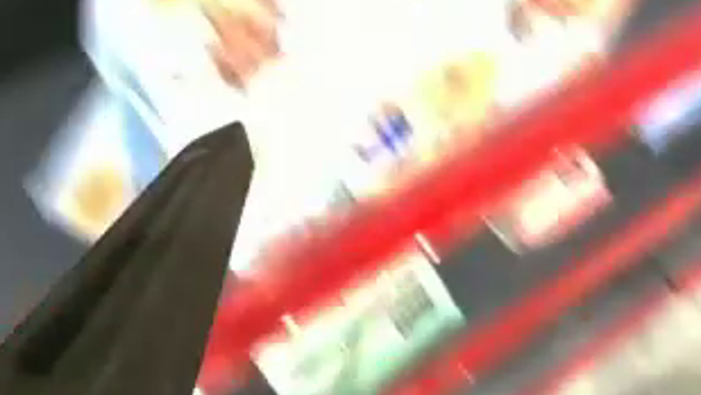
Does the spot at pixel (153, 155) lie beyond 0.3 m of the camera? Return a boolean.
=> False
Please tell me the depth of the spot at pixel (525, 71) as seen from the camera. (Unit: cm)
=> It's roughly 30.1 cm from the lens.
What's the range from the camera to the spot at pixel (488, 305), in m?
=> I'd say 0.710 m.
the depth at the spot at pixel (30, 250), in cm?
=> Depth: 33.0 cm.
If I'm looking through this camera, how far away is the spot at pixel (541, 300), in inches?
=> It's about 28.2 in away.
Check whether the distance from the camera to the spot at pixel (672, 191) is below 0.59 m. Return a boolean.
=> False
